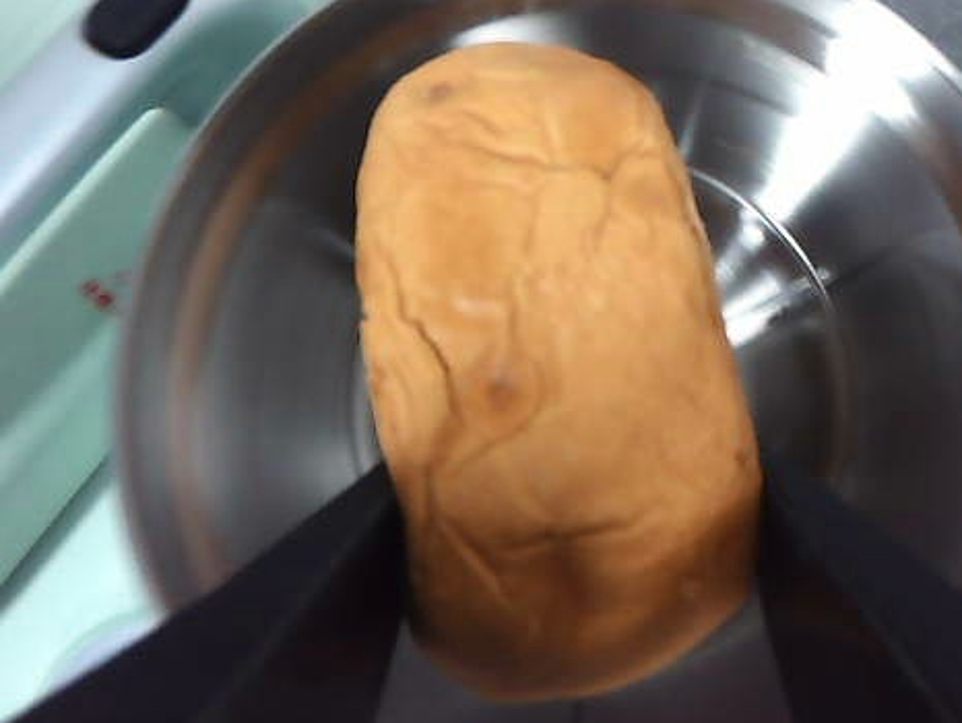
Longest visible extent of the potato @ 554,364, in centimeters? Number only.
8.3
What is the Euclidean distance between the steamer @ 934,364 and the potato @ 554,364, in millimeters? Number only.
86
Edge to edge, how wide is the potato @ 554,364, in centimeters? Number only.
4.3
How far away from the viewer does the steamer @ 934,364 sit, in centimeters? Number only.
16.2
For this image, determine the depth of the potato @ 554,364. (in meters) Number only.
0.105
